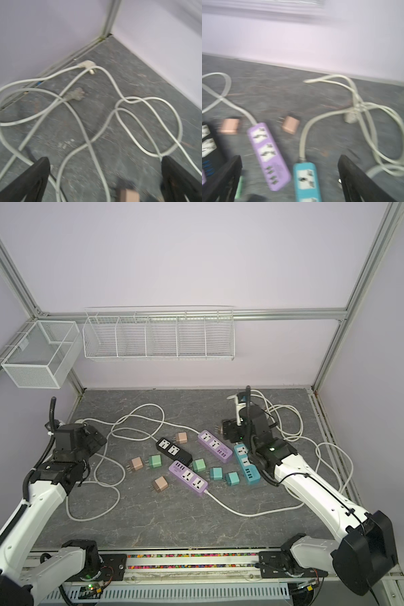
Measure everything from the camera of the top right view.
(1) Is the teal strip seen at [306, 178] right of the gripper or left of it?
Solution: Right, no doubt.
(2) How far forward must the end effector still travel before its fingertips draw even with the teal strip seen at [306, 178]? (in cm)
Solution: 9.3 cm forward.
